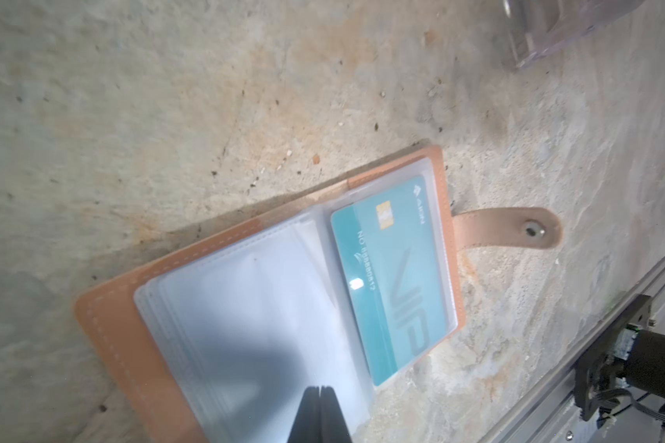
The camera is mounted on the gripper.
Input: The teal credit card doesn't move. Which way, right or left, does the tan leather booklet card holder at x=107, y=314 need to travel in the image to reach it?
Output: right
Input: With respect to the teal credit card, where is the tan leather booklet card holder at x=107, y=314 in depth from the camera: farther or closer?
Output: closer
Input: If the goal is to close the gap to the teal credit card, should the gripper travel up or down in the image?
Output: up
Input: To reach the tan leather booklet card holder at x=107, y=314 in this image, which way should the teal credit card go vertically?
Output: down
